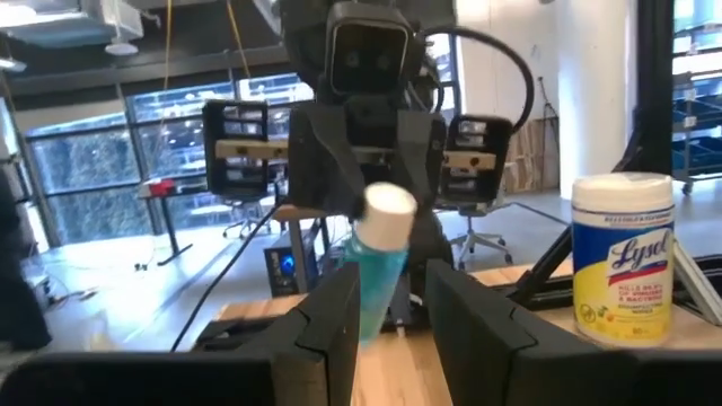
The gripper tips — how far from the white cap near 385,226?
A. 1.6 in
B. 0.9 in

A

